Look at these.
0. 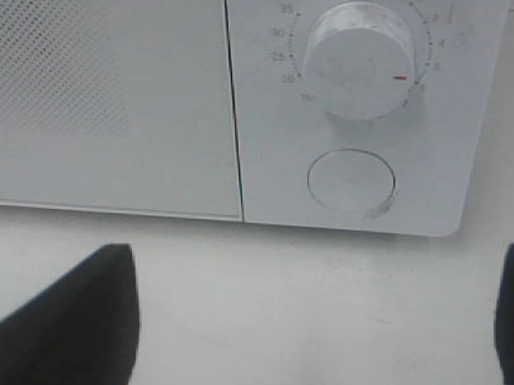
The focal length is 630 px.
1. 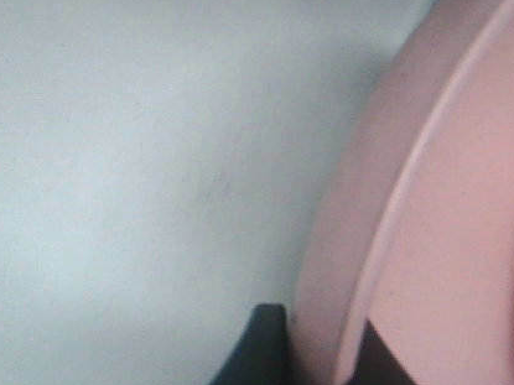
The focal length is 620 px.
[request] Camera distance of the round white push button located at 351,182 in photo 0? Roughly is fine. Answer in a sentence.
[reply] It's roughly 26 cm from the lens.
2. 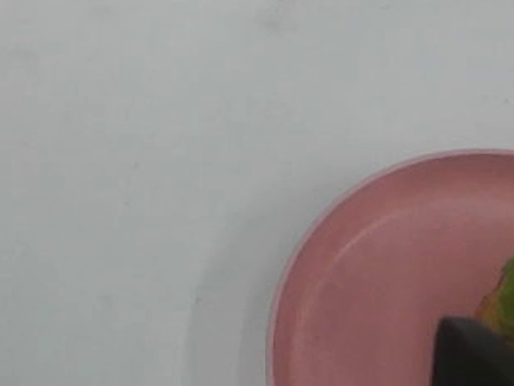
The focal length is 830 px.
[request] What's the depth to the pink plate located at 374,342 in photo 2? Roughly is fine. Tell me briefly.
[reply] Looks like 36 cm.
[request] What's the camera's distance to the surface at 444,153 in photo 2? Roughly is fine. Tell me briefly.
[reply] Around 39 cm.
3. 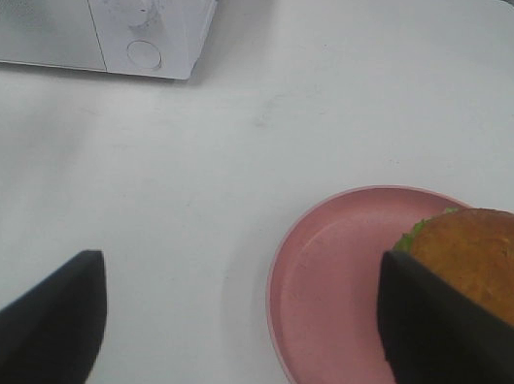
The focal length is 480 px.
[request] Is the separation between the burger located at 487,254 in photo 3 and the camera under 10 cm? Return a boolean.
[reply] false
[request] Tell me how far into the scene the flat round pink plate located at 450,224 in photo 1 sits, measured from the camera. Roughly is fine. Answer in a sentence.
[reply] The depth is 14 cm.
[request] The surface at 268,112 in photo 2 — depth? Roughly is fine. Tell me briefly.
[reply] Around 44 cm.
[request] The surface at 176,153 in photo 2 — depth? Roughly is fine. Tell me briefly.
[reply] 42 cm.
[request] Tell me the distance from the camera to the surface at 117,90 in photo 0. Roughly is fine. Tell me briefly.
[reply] Close to 25 cm.
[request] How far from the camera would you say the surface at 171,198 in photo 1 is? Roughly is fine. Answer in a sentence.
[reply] It's 22 cm away.
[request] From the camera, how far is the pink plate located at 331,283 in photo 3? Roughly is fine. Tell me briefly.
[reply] Estimated at 37 cm.
